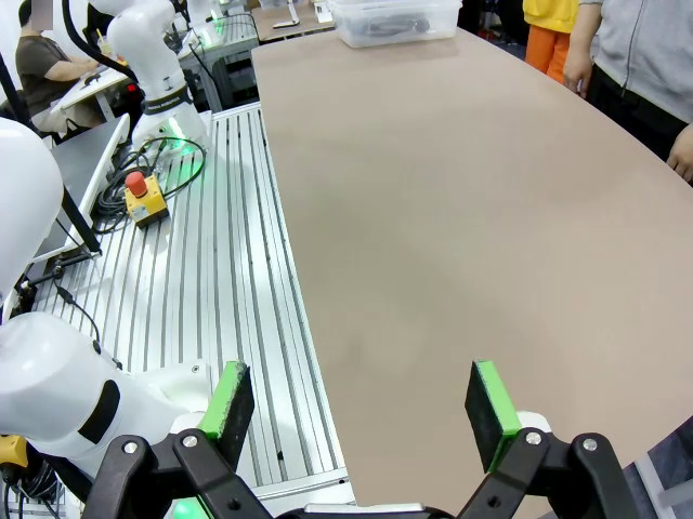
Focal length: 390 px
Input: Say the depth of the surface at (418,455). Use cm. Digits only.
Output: 26.5
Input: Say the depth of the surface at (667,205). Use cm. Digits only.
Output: 40.7
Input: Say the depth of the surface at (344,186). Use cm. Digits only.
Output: 48.6
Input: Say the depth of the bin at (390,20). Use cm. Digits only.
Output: 80.4
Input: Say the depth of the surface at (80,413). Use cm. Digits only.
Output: 24.4
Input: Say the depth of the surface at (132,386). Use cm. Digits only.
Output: 33.7
